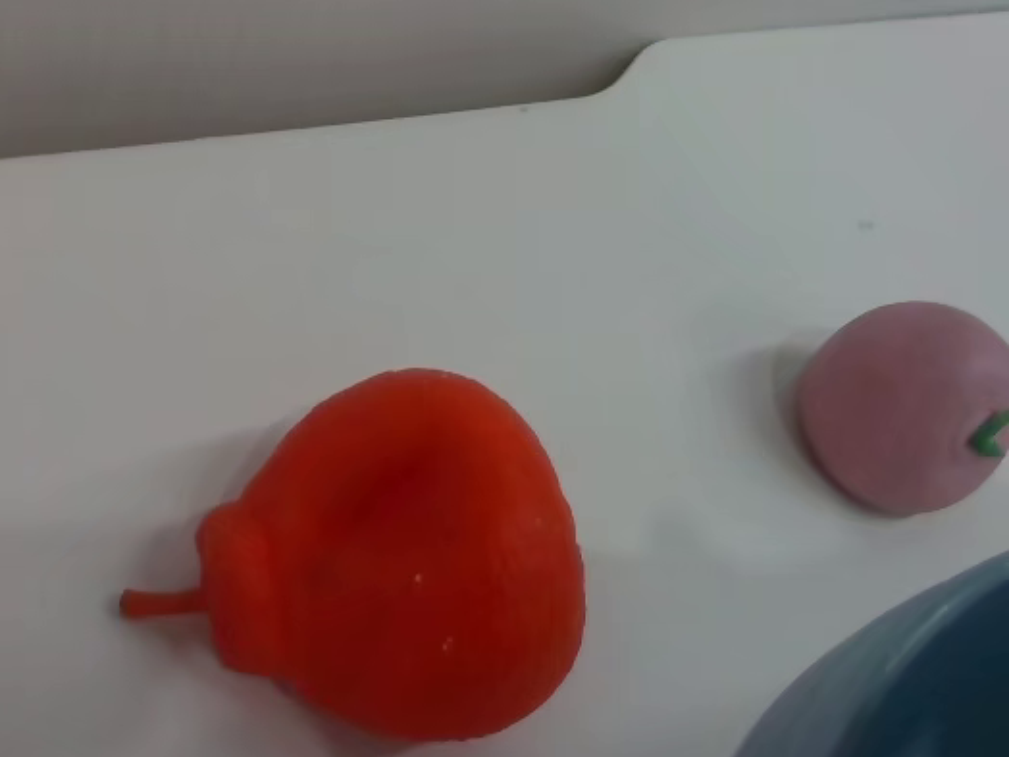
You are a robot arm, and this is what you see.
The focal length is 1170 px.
Q1. Looking at the picture, what's the actual width of the red pear-shaped toy fruit in centimetres? Reply in plain English.
A1. The red pear-shaped toy fruit: about 8.0 cm.

Q2. What's the length of the vector from the red pear-shaped toy fruit near (403, 551) to the green stem near (986, 438) in centimetres? Reply in plain English.
A2. Estimated: 20.9 cm.

